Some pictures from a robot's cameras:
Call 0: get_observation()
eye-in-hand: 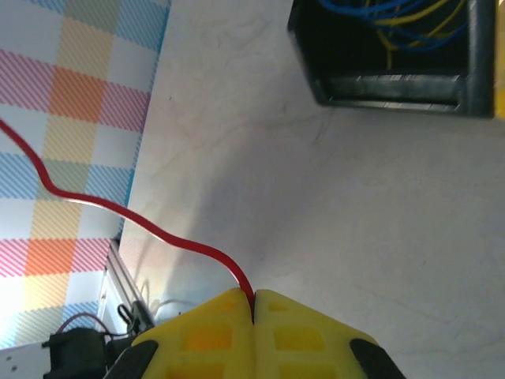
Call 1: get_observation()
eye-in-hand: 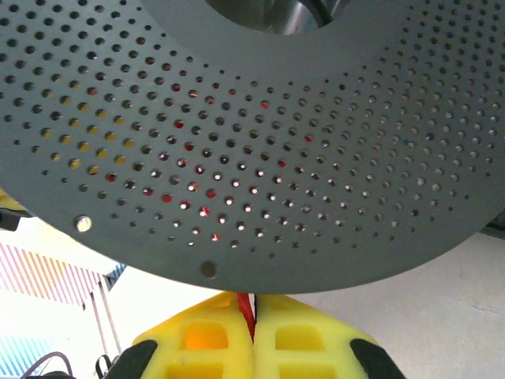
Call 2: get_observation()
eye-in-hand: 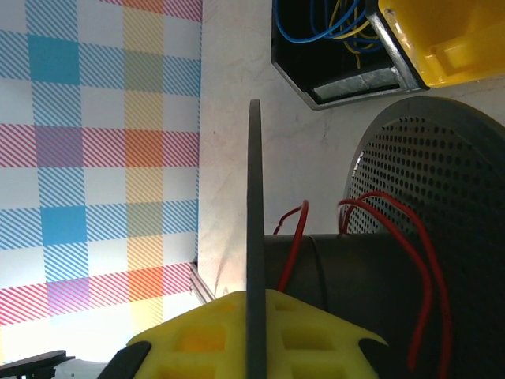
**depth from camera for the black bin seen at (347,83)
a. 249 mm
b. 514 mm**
a.

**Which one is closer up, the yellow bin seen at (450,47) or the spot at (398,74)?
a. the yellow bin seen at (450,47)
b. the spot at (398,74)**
a.

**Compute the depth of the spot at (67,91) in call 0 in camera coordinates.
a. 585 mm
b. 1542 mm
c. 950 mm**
a.

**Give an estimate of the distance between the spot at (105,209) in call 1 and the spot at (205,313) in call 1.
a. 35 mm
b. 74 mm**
a.

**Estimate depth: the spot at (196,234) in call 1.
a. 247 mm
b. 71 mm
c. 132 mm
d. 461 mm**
b.

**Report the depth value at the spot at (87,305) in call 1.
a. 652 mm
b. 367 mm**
a.

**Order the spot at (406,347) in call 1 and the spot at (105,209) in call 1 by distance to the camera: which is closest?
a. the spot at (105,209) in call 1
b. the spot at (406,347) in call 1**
a.

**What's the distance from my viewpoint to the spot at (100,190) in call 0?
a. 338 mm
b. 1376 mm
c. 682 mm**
c.

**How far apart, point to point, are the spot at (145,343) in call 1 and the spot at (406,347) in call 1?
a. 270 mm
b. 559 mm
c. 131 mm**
a.

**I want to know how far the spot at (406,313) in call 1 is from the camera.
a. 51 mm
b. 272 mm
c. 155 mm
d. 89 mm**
b.

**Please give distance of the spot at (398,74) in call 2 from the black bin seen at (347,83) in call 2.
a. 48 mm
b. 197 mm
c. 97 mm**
a.

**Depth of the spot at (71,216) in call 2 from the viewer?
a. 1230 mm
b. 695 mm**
b.

